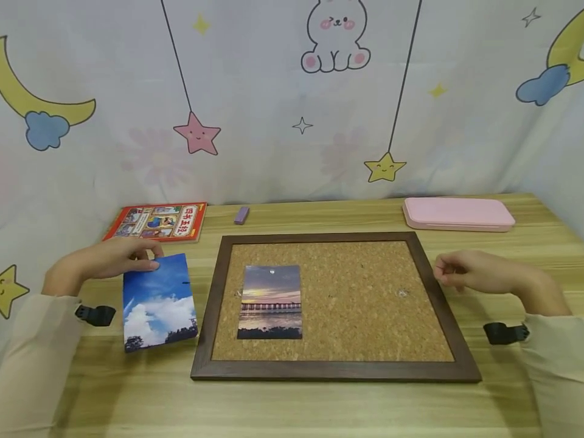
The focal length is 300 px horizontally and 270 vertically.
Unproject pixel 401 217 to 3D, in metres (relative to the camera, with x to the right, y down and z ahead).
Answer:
(0.241, -0.005, 0.672)

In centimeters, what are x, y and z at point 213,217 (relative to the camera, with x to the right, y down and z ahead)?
(-18.4, -0.3, 68.7)

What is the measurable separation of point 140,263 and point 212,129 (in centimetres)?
31.6

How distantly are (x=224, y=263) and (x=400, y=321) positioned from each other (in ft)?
1.069

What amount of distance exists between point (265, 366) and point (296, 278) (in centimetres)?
16.9

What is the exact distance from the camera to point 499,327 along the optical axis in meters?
0.408

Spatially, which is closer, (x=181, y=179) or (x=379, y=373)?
(x=379, y=373)

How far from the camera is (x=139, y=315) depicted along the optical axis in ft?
1.425

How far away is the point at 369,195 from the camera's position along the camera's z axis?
0.719 metres

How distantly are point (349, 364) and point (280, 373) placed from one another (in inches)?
3.90

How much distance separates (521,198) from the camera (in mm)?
714

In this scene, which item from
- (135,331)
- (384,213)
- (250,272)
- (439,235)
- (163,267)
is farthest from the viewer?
(384,213)

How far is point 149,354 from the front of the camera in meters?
0.449

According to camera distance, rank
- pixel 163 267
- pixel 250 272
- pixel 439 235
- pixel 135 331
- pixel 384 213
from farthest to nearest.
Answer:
pixel 384 213
pixel 439 235
pixel 250 272
pixel 163 267
pixel 135 331

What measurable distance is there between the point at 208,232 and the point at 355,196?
0.355 metres

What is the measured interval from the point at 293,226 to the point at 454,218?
1.069 ft

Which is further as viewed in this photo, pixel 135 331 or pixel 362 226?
pixel 362 226

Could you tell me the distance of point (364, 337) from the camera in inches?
18.07

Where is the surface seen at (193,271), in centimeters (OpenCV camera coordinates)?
(-18.8, 11.1, 55.6)

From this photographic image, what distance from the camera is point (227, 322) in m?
0.477

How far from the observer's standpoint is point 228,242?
2.005 ft

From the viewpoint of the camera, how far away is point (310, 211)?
700 millimetres

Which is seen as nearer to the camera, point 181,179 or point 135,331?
point 135,331
